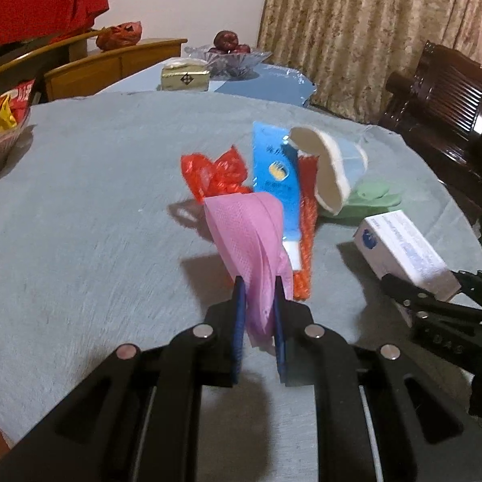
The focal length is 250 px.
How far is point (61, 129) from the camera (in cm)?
35.4
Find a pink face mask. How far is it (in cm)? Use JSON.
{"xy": [252, 238], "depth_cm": 12.9}
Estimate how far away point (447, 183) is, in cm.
102.5
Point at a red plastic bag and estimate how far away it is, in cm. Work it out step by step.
Pixel: (216, 174)
Edge pixels: (185, 180), (246, 167)
Size in the image = √((246 - 185)² + (180 - 167)²) = 62 px
Physical size ≈ 5.2 cm
Depth = focal length · physical size / size in the image = 250 · 5.2 / 62 = 21.0 cm
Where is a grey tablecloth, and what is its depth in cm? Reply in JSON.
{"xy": [75, 210], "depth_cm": 22.3}
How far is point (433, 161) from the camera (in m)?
1.035
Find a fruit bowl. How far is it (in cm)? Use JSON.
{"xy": [234, 58], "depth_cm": 56.6}
